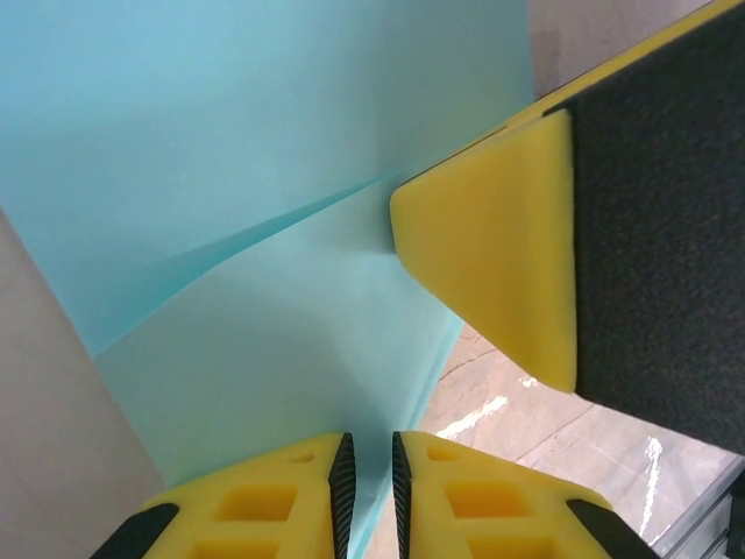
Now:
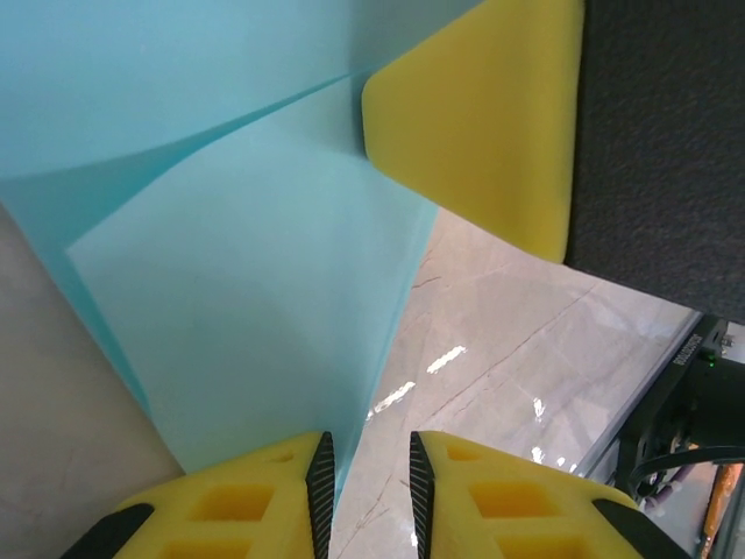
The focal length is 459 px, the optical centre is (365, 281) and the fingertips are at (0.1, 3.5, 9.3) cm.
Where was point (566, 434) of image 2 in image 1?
[656, 492]
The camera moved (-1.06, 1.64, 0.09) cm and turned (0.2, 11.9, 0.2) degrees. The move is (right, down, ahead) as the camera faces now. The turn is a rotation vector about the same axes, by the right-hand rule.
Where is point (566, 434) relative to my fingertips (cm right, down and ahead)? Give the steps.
Same point in image 1: (656, 492)
Lens distortion: small
Corrected for the turn = (656, 492) rotated by (-0.2, -11.9, -0.2) degrees = (537, 472)
Disparity in y = 472 - 434 = 38 px
Pixels from centre = 472 - 281 = 191 px
Depth = (focal length * move down - pixels from centre * move ahead) / disparity = (459 * 1.64 - 191 * 0.09) / 38 = (752.76 - 17.19) / 38 = 735.57 / 38 = 19.4 cm
Right of the camera: about 8.6 cm
Down from the camera: about 6.6 cm
Offset = (right, down, depth) - fingertips = (8.6, 6.6, 19.4) - (0.1, 3.5, 9.3) = (8.5, 3.1, 10.1) cm
Is that point where the fingertips would close? no
